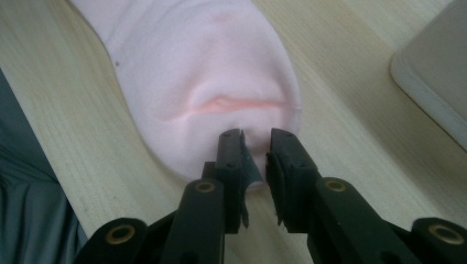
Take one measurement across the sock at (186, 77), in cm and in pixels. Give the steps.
True size: about 8.7 cm
Edges: (129, 107), (275, 33)
Size in the image = sqrt((275 - 129)^2 + (107 - 33)^2) = 164 px
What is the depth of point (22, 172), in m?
0.206
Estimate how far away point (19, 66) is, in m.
0.146
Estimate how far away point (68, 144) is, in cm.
13.2
